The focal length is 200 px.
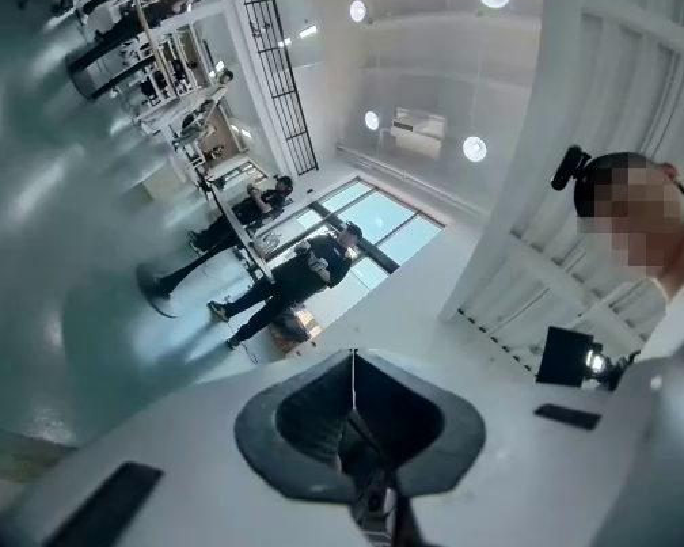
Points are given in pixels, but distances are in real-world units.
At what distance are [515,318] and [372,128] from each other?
5613 mm

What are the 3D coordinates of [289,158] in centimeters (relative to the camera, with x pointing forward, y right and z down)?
(549.7, -161.7, -344.5)

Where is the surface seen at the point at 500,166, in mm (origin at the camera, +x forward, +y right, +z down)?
(3331, 3413, -2237)

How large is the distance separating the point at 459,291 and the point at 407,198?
3294 millimetres

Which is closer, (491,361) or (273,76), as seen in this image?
(491,361)

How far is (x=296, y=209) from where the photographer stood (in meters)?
5.422

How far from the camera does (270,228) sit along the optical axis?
212.30 inches

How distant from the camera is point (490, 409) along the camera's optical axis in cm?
244.9

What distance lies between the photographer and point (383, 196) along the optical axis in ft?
18.210

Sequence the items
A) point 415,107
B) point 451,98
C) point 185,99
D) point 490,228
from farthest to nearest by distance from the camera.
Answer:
point 415,107, point 451,98, point 185,99, point 490,228

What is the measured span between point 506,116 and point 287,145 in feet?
18.371

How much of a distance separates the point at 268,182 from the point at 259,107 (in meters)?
2.524

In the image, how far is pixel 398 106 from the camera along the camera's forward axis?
4.289 meters

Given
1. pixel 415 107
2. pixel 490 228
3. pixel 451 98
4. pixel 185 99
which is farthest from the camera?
pixel 415 107

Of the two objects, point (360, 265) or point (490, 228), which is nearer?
point (490, 228)

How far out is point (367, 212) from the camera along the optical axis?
17.441ft

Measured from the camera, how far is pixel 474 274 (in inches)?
84.16

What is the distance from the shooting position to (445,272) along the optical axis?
12.267ft

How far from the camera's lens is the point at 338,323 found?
3.680 meters

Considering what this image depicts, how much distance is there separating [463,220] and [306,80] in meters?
5.681

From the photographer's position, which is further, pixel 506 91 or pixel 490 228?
pixel 506 91

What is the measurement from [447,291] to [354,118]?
19.445ft

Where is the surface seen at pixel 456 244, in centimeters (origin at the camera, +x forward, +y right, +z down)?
(398.4, 245.5, -57.2)
